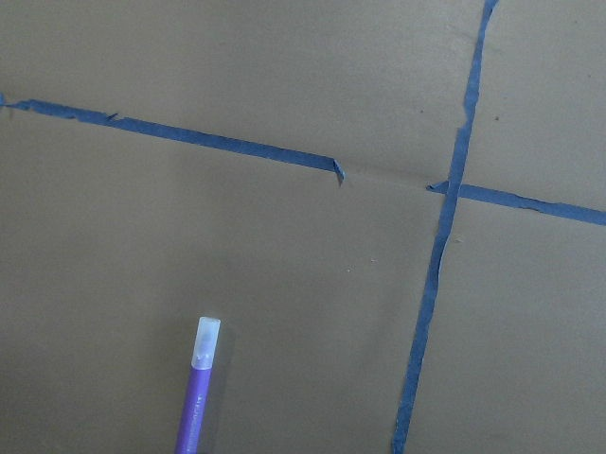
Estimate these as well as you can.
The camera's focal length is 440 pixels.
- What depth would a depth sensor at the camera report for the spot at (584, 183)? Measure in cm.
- Roughly 32.0 cm.
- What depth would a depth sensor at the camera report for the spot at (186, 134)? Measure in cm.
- Roughly 33.8 cm.
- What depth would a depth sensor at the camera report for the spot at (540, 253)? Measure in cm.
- Roughly 32.0 cm.
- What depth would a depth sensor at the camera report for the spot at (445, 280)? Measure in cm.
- Roughly 32.4 cm.
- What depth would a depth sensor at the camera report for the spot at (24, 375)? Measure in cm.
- Roughly 34.0 cm.
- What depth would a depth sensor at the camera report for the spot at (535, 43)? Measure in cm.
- Roughly 32.4 cm.
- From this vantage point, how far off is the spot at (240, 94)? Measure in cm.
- Roughly 33.7 cm.
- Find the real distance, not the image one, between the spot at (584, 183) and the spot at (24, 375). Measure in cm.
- Roughly 44.9 cm.
